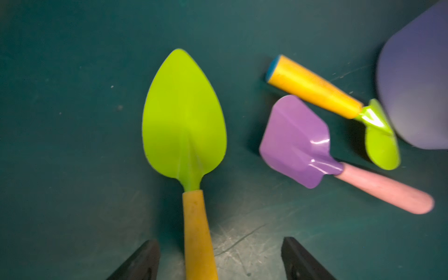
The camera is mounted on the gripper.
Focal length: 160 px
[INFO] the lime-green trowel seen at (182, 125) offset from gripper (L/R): Left by 32mm
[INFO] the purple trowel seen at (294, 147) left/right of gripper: Right
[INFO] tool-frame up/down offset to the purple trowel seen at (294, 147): Up by 22mm
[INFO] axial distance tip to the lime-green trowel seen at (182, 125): 64mm
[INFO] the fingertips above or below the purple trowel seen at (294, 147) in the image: Below
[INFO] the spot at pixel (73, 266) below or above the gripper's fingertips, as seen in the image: Below
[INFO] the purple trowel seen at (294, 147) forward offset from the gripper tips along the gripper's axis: 76mm
